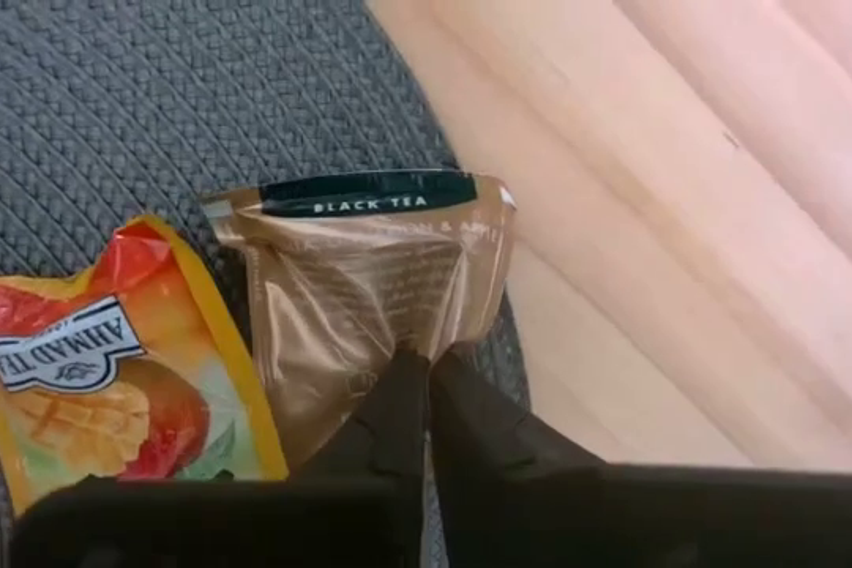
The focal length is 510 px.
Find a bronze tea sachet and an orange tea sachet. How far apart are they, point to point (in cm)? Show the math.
Bronze tea sachet: pixel (381, 276), depth ≈ 10.4 cm
Orange tea sachet: pixel (111, 387), depth ≈ 10.0 cm
Offset in the image plane ≈ 5.8 cm
Depth offset = 10.4 - 10.0 = 0.4 cm
Straight-line distance = sqrt(offset in the image plane^2 + depth offset^2) = sqrt(5.8^2 + 0.4^2) = 5.8 cm
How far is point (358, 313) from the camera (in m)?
0.106
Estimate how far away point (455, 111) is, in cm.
11.1
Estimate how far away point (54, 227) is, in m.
0.104
